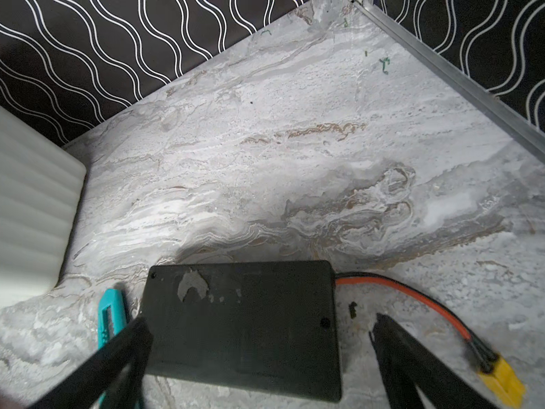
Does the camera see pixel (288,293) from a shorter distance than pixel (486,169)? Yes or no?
Yes.
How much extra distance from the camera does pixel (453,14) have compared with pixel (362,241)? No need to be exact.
It's 68 millimetres deeper.
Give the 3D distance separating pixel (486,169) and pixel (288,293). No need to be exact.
roughly 166 millimetres
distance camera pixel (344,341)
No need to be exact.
Looks like 152 millimetres.
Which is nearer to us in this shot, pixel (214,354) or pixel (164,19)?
Going with pixel (214,354).
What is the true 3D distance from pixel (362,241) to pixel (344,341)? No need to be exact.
Looks like 65 millimetres.
